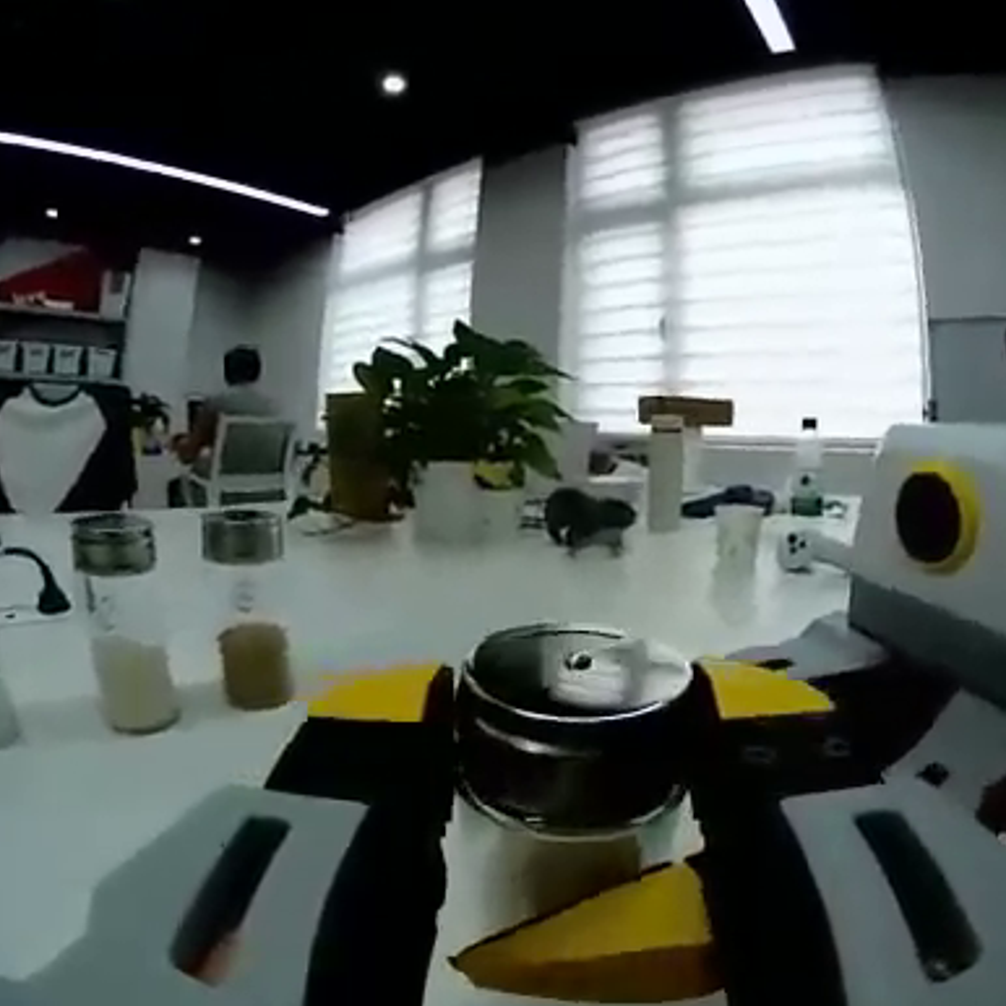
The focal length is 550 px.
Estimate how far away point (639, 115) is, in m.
2.562
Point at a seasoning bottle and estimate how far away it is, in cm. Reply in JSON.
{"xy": [241, 535], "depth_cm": 27.8}
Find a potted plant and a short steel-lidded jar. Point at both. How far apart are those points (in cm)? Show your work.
Potted plant: pixel (467, 405), depth ≈ 86.3 cm
Short steel-lidded jar: pixel (572, 718), depth ≈ 8.2 cm
Gap across the image ≈ 18.8 cm
Depth gap = 86.3 − 8.2 = 78.1 cm
Distance = √(gap across the image² + depth gap²) = √(18.8² + 78.1²) = 80.3 cm
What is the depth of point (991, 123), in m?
1.515
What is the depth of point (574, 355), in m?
2.741
